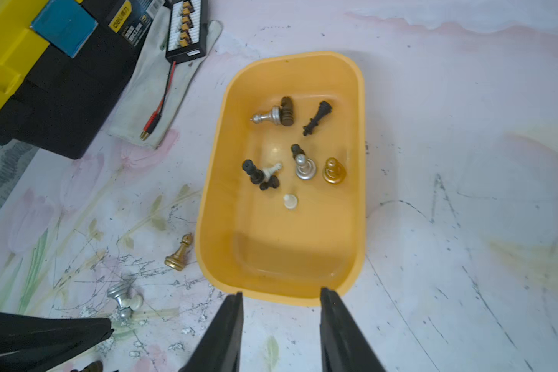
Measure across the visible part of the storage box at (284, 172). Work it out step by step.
Real span ≈ 24.4 cm
Edges: (277, 302), (291, 55)
Apparent span = √((291 − 277)² + (302 − 55)²) = 247 px
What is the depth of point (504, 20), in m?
0.31
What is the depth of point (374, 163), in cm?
29.9
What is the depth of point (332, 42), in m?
0.38
